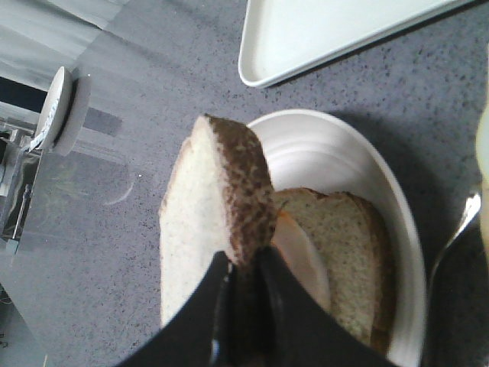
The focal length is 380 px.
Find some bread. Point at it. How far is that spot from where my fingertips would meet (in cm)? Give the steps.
Where the fingertips would meet: at (251, 278), depth ≈ 11.7 cm
Bread: at (341, 223), depth ≈ 16.2 cm
Ahead = object depth - fingertip depth = 16.2 - 11.7 = 4.5 cm
Right of the fingertips ≈ 4.0 cm
Down from the fingertips ≈ -1.1 cm
Straight-line distance = sqrt(ahead^2 + right^2 + down^2) = sqrt(4.5^2 + 4.0^2 + (-1.1)^2) = 6.1 cm
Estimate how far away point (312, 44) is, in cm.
24.0
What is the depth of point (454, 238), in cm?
14.2
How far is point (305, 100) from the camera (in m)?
0.234
